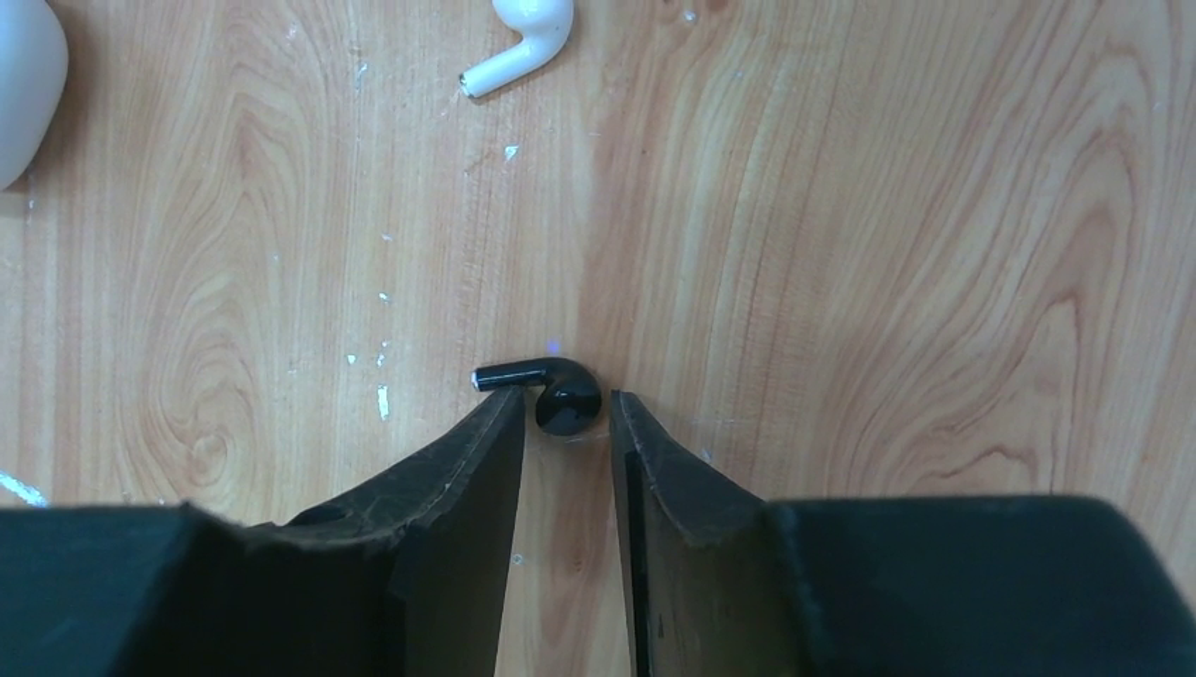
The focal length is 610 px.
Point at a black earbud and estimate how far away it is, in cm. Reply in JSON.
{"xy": [570, 398], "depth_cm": 14.5}
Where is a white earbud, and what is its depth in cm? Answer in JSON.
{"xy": [546, 27], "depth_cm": 13.4}
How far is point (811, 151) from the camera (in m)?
0.14
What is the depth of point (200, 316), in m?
0.15
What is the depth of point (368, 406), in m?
0.15
